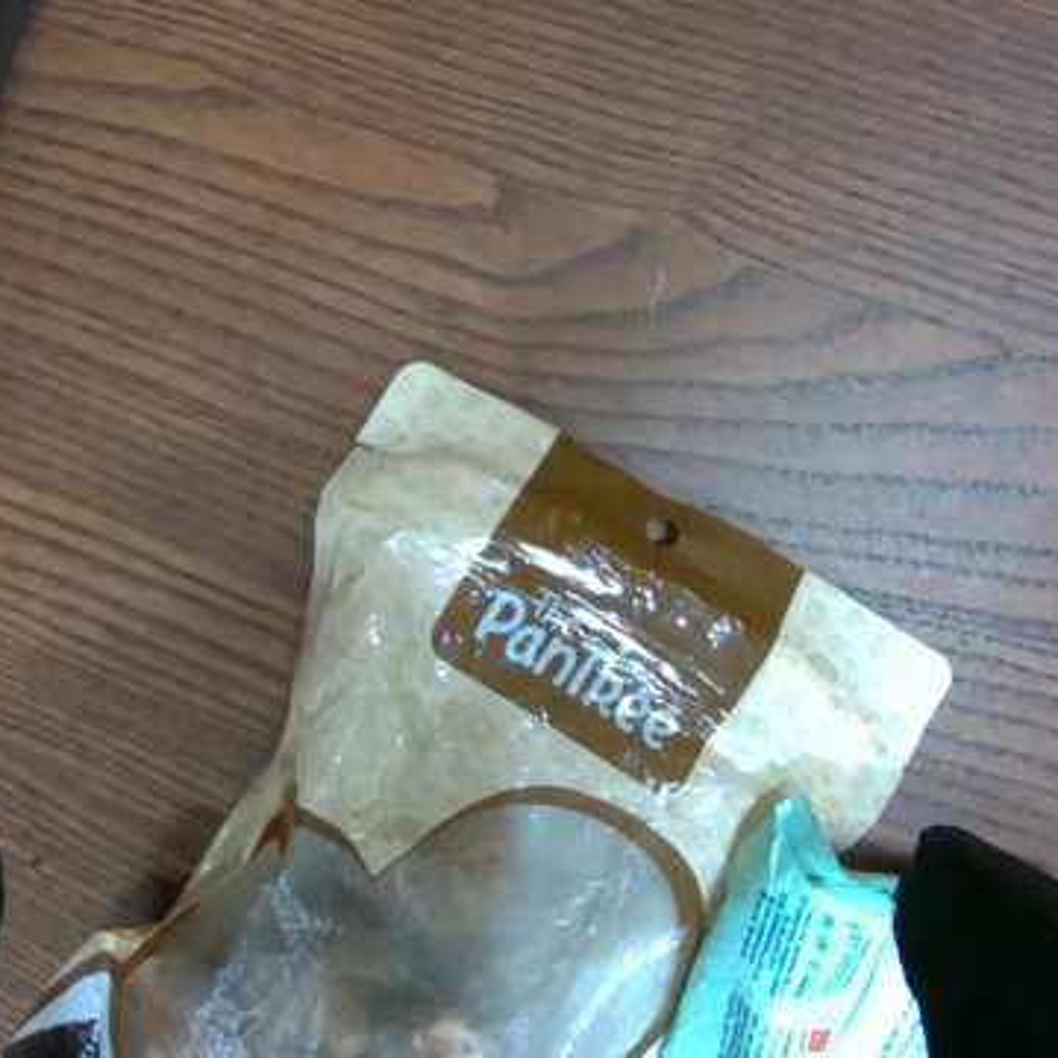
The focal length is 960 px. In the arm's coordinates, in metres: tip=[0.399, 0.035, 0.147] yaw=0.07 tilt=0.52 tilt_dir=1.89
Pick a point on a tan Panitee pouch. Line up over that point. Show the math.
Tan Panitee pouch: at (595, 680)
Spot straight below the gripper: (506, 700)
Error right in the picture ≈ 0.020 m
Error up in the picture ≈ 0.005 m
Picture right, in the arm's axes = (cos(yaw), sin(yaw)) = (cos(0.07), sin(0.07)) = (0.998, 0.070)
Picture up, in the arm's axes = (-sin(yaw), cos(yaw)) = (-0.070, 0.998)
Move = error right × picture right + error up × picture up = 0.020 × (0.998, 0.070) + 0.005 × (-0.070, 0.998) = (0.020, 0.006) m
Goal = tip + move = (0.399, 0.035) + (0.020, 0.006) = (0.419, 0.041) m
Distance to move = √(0.020² + 0.006²) = 0.021 m
Lined up before moving (within 0.02 m)? 0.021 ≥ 0.02, so no
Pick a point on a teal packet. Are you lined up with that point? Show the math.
Teal packet: at (797, 988)
Spot straight below the gripper: (506, 700)
Error right in the picture ≈ 0.064 m
Error up in the picture ≈ -0.060 m
Picture right, in the arm's axes = (cos(yaw), sin(yaw)) = (cos(0.07), sin(0.07)) = (0.998, 0.070)
Picture up, in the arm's axes = (-sin(yaw), cos(yaw)) = (-0.070, 0.998)
Move = error right × picture right + error up × picture up = 0.064 × (0.998, 0.070) + (-0.060) × (-0.070, 0.998) = (0.068, -0.055) m
Goal = tip + move = (0.399, 0.035) + (0.068, -0.055) = (0.467, -0.020) m
Distance to move = √(0.068² + (-0.055)²) = 0.087 m
Lined up (within 0.02 m)? 0.087 ≥ 0.02, so no
